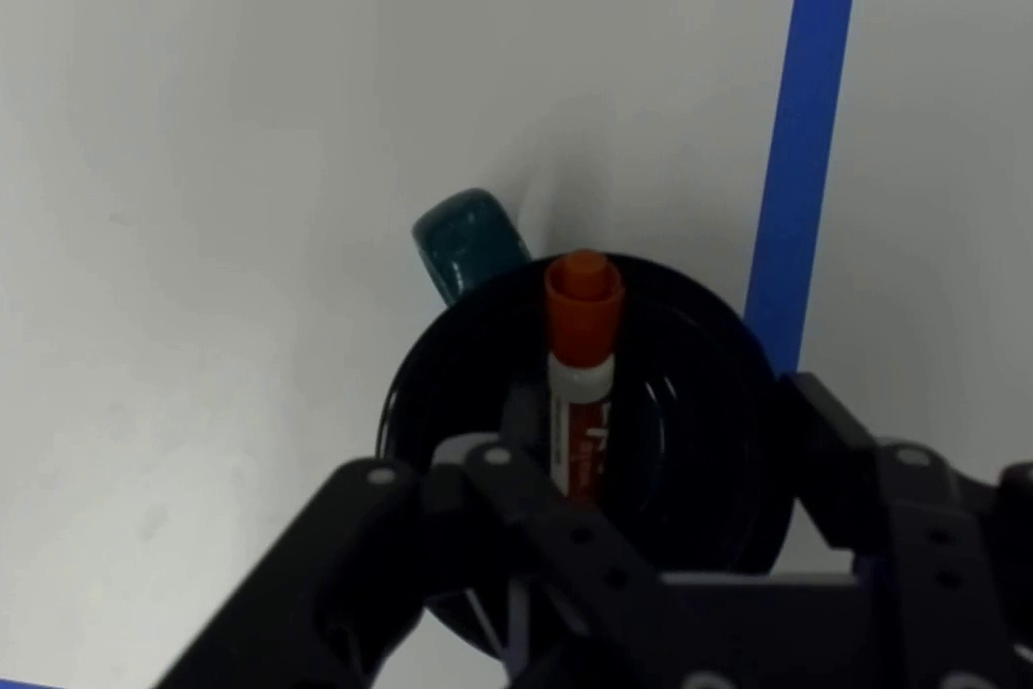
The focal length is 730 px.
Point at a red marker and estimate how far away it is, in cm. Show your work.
Pixel: (582, 277)
Edge pixels: (548, 376), (613, 376)
Apparent span = 613 - 548 = 65 px
True span ~ 1.6 cm
Depth = focal length * true span / apparent span = 730 * 1.6 / 65 = 18.0 cm
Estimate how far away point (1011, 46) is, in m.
0.292
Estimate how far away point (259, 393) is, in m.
0.264
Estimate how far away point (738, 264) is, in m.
0.279
